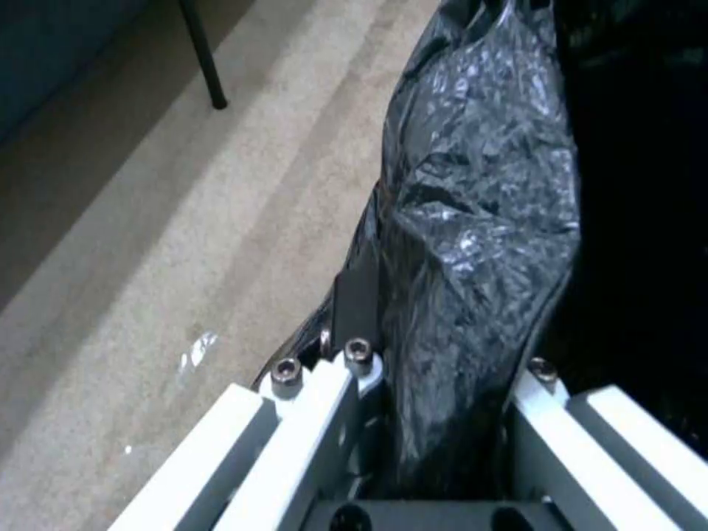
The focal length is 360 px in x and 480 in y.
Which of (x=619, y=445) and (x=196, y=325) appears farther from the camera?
(x=196, y=325)

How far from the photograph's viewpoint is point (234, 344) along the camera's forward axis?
1.530ft

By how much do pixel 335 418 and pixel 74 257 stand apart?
62.3 cm

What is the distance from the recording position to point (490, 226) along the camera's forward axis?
0.282 ft

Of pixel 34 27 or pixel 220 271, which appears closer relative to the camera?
pixel 34 27

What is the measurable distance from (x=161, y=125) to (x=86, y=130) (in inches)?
5.76

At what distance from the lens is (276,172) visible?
1.975ft

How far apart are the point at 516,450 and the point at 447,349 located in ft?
0.080

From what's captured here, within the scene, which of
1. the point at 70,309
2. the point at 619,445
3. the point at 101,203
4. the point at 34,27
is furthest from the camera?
the point at 101,203

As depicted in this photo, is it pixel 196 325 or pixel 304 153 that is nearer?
pixel 196 325

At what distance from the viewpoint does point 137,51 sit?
2.591ft

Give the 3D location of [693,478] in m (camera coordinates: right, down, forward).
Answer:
(0.061, 0.029, 0.064)

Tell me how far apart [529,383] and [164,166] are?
668mm

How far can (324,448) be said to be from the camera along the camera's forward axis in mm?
77

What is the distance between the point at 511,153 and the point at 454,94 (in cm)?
2.2

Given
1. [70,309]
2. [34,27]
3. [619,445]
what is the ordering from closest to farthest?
[619,445] → [34,27] → [70,309]

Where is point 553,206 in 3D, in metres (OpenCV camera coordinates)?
(0.047, -0.010, 0.083)

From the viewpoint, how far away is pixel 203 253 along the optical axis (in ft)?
1.754

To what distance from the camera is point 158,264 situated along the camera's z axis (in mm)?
530

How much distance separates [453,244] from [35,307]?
2.086ft

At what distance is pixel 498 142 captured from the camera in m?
0.092

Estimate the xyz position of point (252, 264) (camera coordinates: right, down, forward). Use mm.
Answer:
(-145, 0, 522)

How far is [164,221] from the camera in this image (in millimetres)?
566
